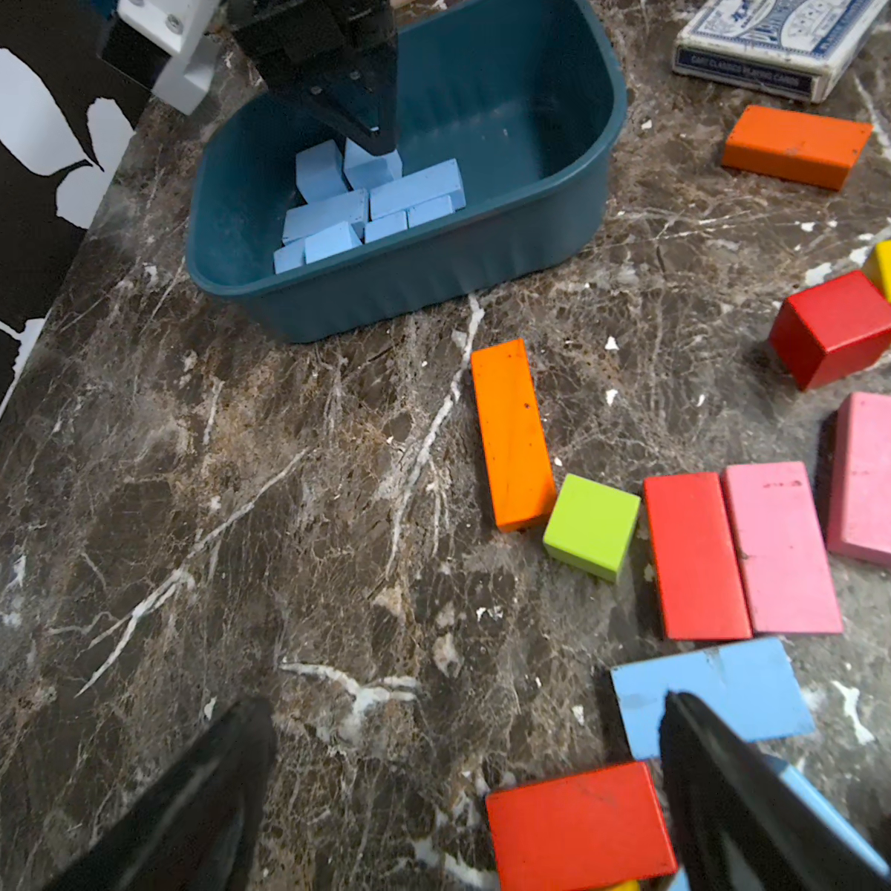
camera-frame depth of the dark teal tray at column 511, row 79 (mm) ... 330
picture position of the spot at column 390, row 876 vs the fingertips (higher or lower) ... lower
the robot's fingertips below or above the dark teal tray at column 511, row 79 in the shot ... below
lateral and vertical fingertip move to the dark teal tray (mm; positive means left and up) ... (-36, 133)
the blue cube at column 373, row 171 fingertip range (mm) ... 316
